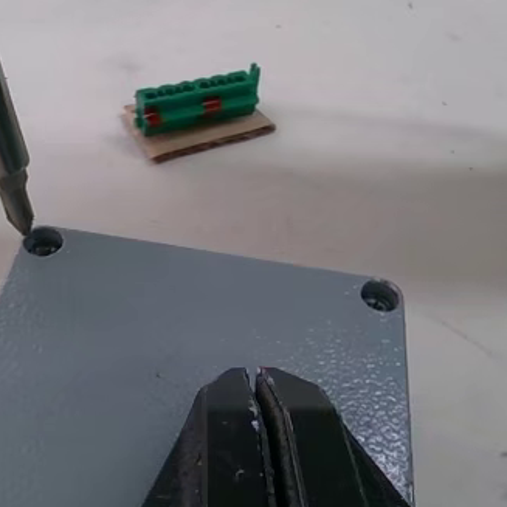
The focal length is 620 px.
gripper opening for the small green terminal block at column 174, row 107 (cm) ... 1.4
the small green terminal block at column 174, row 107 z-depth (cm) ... 21.8
